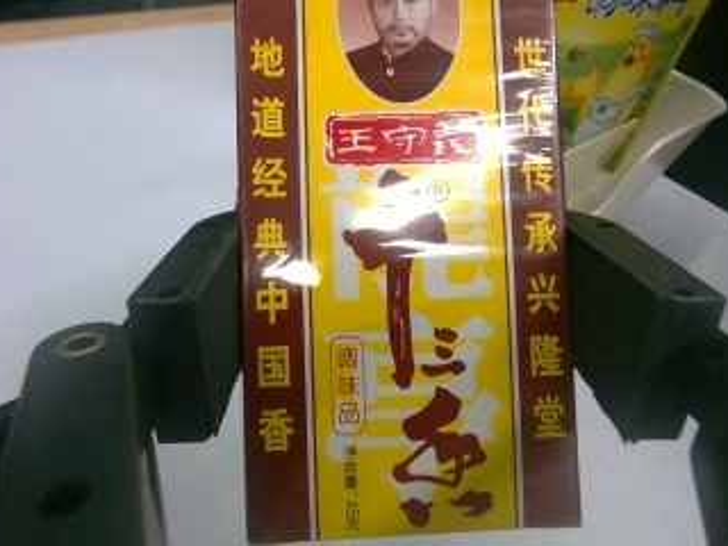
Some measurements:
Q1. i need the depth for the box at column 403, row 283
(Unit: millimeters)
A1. 80mm.

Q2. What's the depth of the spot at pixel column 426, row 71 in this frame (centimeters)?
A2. 8.3cm.

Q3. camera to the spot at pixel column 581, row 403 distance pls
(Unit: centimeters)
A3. 22.6cm.

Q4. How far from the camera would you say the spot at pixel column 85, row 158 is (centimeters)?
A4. 26.9cm.

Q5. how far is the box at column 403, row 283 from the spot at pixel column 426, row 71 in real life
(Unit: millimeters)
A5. 36mm.

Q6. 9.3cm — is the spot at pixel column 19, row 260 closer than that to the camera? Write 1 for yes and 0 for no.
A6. 0

